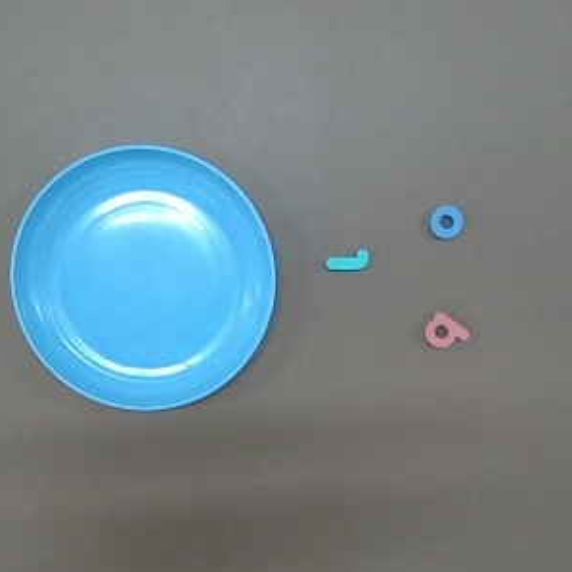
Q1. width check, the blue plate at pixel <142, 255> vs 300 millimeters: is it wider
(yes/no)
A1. No.

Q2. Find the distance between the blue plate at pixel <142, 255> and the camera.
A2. Around 57.0 centimeters.

